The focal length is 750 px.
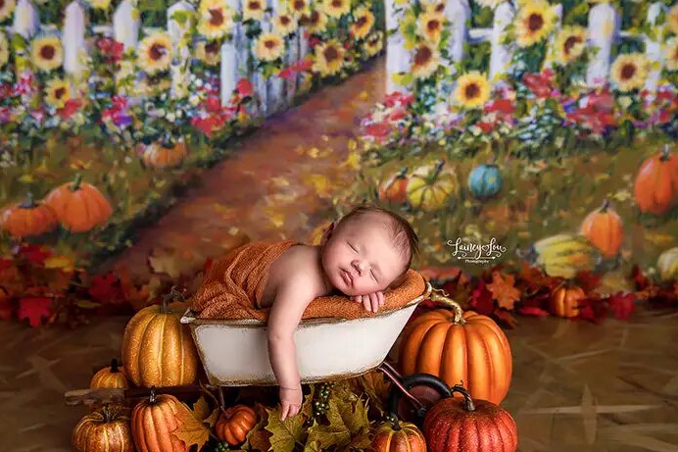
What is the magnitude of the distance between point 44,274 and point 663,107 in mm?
3012

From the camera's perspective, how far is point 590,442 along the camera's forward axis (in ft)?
7.31

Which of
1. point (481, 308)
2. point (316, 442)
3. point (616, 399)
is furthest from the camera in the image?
point (481, 308)

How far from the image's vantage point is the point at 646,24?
11.5 ft

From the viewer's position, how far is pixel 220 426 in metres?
2.07

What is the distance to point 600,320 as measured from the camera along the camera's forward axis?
3426mm

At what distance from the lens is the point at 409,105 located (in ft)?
11.7

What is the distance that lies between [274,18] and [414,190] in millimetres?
1050

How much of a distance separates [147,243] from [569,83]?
2.16 metres

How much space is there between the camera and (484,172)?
142 inches

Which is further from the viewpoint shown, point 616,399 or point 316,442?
point 616,399

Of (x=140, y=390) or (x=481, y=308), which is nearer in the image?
(x=140, y=390)

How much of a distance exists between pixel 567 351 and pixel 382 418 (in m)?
1.21

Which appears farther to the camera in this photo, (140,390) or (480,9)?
(480,9)

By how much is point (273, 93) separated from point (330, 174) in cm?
47

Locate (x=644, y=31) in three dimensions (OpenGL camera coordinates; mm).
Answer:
(1415, 900, -3500)

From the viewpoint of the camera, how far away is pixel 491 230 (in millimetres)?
3661

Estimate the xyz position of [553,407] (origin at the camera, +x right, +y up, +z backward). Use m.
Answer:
(0.71, -0.60, -2.48)

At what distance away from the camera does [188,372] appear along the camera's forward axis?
85.7 inches

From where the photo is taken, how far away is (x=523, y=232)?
3662 mm

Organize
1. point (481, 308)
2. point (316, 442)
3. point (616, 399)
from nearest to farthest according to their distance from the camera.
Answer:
point (316, 442) → point (616, 399) → point (481, 308)

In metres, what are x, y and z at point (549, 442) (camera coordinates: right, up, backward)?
(0.62, -0.64, -2.22)

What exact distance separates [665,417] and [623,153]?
155cm
